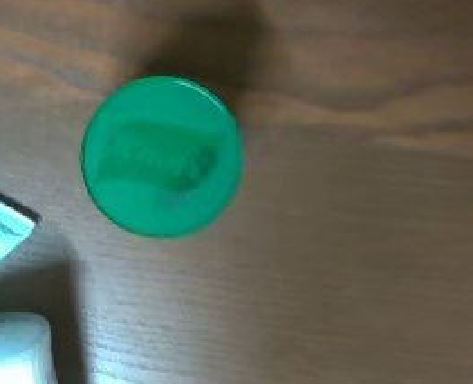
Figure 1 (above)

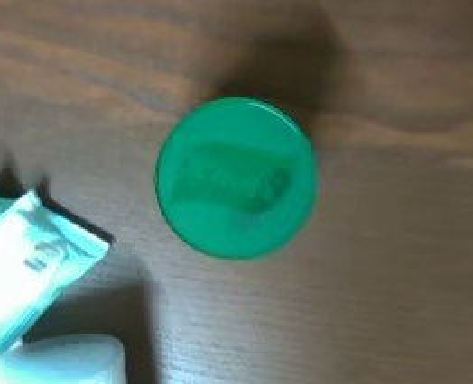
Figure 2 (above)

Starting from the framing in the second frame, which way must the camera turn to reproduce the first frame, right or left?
Right
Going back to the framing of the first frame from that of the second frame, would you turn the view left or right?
Right
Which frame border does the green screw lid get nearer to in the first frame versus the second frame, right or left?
Left
